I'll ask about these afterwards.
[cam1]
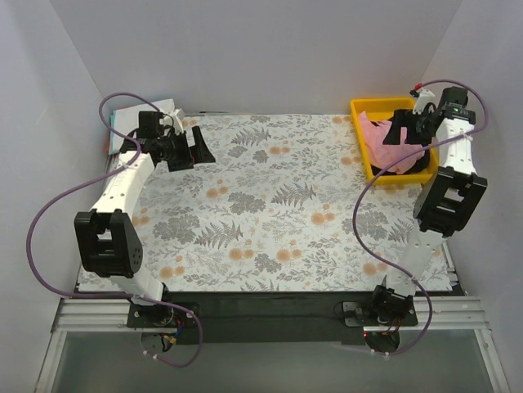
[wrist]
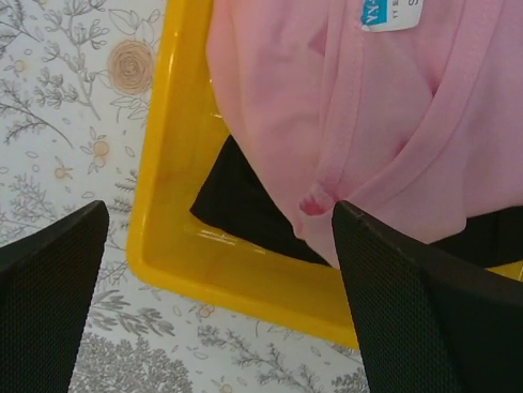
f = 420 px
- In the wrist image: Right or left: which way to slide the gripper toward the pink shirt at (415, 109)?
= right
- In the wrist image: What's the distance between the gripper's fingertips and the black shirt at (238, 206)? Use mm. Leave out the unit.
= 125
